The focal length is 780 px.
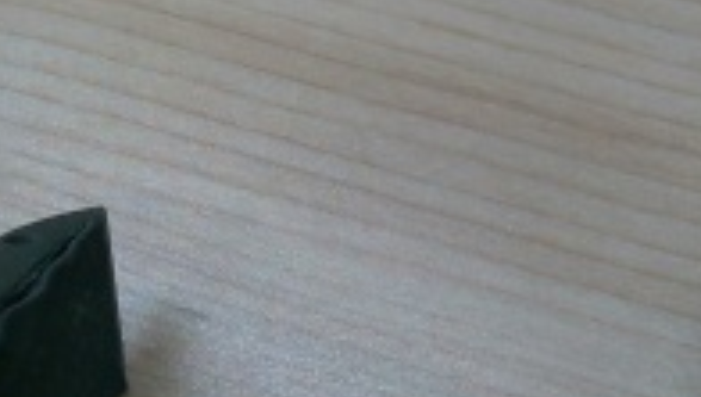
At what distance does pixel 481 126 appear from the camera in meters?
0.113

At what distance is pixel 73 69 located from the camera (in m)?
0.122

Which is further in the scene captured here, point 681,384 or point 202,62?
point 202,62

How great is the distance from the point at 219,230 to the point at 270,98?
0.022 metres

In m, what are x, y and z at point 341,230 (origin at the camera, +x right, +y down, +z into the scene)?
(-0.001, 0.004, 0.107)

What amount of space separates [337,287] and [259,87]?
35mm

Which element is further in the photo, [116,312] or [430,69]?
[430,69]

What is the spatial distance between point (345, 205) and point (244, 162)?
0.053 feet

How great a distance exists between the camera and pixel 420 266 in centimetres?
10.4

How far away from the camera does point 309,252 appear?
0.106 meters

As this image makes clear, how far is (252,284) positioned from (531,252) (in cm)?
3.7

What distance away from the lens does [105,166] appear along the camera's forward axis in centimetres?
11.4

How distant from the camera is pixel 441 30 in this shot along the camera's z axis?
0.399 feet

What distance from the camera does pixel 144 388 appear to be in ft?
0.323

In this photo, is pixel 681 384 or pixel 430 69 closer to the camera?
pixel 681 384

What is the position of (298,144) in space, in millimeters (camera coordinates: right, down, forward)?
(-7, -8, 113)

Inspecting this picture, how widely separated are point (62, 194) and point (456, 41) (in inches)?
2.45

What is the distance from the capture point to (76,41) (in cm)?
12.4

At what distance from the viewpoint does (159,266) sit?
0.106 m

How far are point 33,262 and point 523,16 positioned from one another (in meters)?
0.082

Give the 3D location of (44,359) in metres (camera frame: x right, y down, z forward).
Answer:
(-0.028, 0.015, 0.072)
